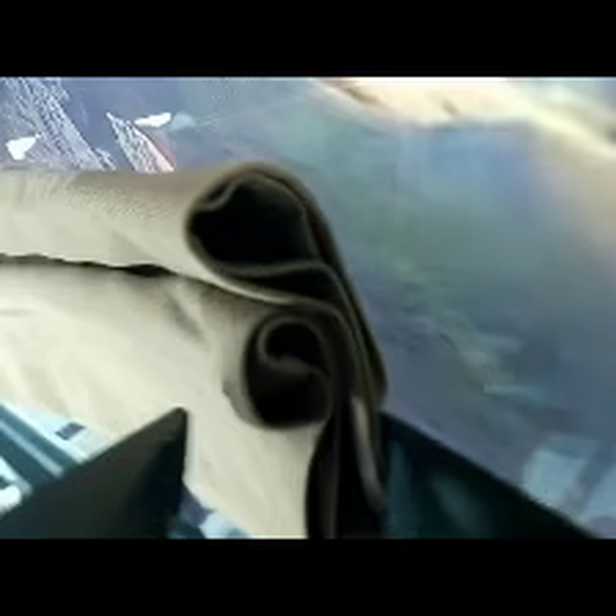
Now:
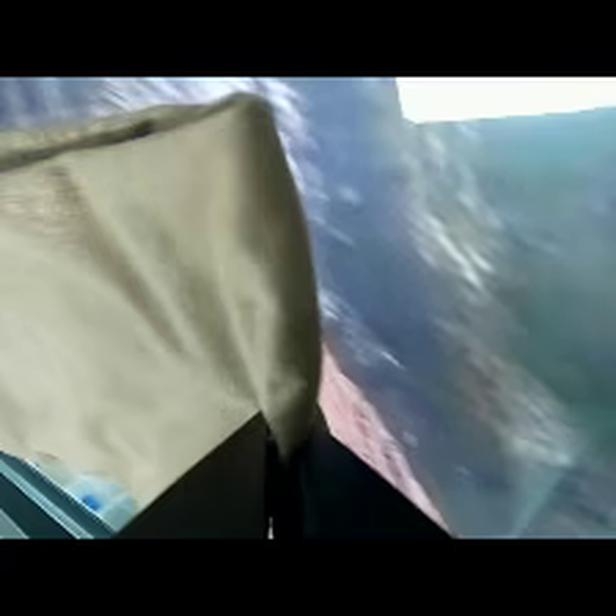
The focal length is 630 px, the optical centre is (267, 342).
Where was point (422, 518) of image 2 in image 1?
on the gripper
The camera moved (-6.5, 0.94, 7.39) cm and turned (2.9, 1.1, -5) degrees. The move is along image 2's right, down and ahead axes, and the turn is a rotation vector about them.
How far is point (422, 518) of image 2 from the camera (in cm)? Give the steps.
In image 1: it moves with the camera, so can't triangulate
Depth ≈ 12.9 cm
